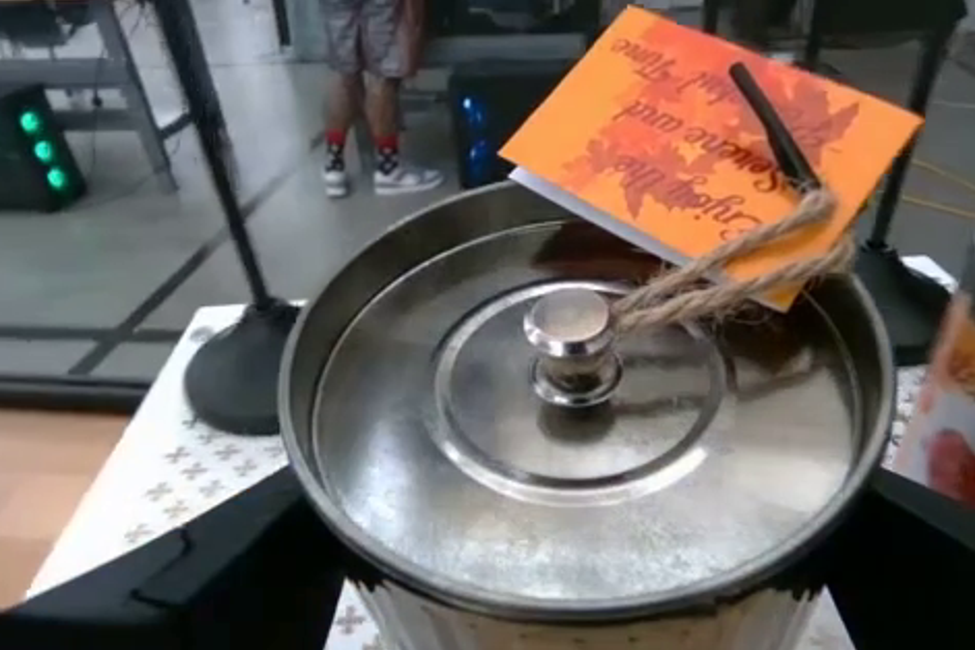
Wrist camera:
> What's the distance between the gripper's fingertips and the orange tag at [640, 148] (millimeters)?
around 52 mm
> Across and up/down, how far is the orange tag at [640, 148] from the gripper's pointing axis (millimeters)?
right: 7 mm, up: 50 mm
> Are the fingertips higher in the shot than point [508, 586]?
yes
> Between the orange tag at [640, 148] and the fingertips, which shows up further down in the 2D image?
the fingertips
